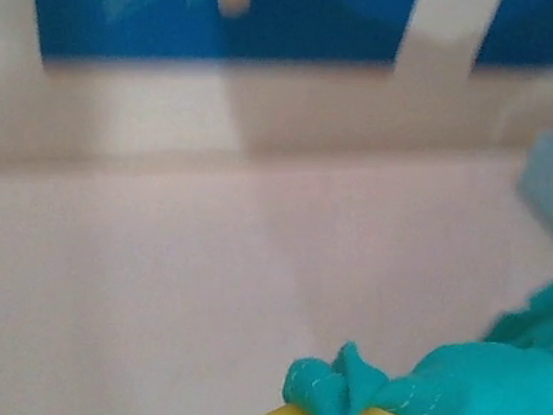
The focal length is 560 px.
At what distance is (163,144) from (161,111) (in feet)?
0.153

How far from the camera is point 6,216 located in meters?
0.597

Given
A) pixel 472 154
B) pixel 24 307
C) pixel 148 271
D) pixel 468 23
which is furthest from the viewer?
pixel 472 154

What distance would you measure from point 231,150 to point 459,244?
31.4 cm

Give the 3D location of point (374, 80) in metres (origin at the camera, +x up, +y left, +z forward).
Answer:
(0.165, -0.128, 0.726)

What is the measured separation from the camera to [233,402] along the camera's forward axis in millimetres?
483

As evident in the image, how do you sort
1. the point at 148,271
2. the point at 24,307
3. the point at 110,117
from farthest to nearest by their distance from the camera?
the point at 110,117, the point at 148,271, the point at 24,307

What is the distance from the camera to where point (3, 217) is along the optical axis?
0.595m

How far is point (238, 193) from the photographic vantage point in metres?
0.688

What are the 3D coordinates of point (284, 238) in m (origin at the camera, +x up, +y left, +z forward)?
(-0.036, -0.010, 0.643)

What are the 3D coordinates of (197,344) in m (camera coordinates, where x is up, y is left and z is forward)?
(-0.126, 0.072, 0.521)

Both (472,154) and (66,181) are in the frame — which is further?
(472,154)

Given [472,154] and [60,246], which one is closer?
[60,246]

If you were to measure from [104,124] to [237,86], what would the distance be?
0.156 metres

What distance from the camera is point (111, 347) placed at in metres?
0.505

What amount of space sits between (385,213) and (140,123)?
1.039ft

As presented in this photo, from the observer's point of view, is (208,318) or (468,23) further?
(468,23)

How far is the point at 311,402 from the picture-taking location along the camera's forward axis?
8.3 centimetres

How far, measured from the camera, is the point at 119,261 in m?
0.578

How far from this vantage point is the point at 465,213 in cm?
74.0

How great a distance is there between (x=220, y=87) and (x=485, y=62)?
376mm

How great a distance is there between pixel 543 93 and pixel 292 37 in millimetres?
449

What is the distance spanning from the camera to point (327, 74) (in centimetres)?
69.7
